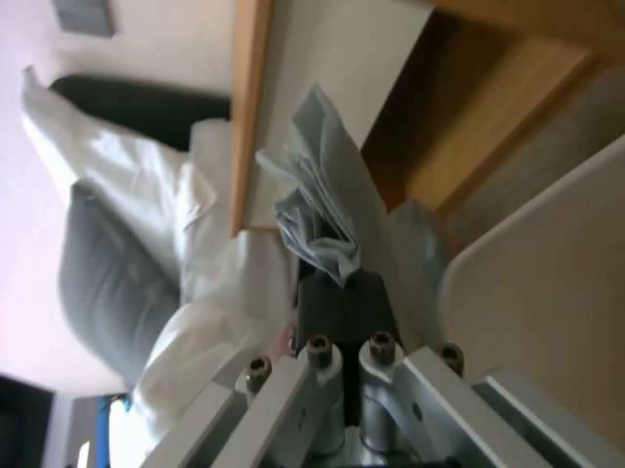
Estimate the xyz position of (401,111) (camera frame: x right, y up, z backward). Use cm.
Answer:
(20.2, 21.1, -71.5)

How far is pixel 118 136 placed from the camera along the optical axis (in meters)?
0.665

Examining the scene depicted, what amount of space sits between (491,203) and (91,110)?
0.837 meters

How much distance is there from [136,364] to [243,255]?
0.973 ft

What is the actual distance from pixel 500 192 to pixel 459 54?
7.70 inches

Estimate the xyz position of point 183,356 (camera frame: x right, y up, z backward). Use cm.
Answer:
(-17.0, -12.1, -41.7)

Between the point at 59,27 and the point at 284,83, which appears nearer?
the point at 284,83

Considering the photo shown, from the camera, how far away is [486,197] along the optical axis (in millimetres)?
568

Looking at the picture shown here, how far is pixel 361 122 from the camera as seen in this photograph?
40.4cm

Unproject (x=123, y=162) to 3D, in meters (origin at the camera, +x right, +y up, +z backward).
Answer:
(-0.409, 0.118, -0.679)

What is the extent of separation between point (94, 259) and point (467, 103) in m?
0.764

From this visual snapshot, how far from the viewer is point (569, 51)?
0.381 m

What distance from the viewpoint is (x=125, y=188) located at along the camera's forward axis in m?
0.682

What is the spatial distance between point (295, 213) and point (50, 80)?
82.9cm

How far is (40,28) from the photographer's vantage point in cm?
61.2

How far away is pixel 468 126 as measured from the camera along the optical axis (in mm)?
532

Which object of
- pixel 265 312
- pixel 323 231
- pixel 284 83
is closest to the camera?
pixel 323 231

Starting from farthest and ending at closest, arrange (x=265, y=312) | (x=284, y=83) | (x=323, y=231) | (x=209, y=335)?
(x=265, y=312) → (x=209, y=335) → (x=284, y=83) → (x=323, y=231)

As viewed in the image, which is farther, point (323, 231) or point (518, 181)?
point (518, 181)

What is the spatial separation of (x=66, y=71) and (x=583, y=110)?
94.6 cm

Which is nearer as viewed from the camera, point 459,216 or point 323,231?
point 323,231

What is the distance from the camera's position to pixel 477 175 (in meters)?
0.541

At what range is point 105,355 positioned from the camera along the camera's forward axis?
2.253ft
